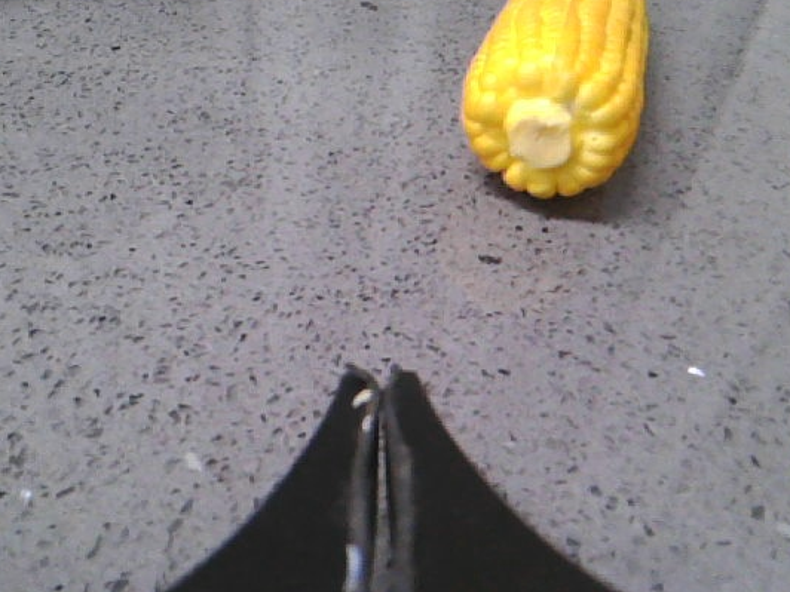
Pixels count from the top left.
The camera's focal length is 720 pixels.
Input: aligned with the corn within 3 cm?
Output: No.
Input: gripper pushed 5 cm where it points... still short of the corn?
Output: Yes.
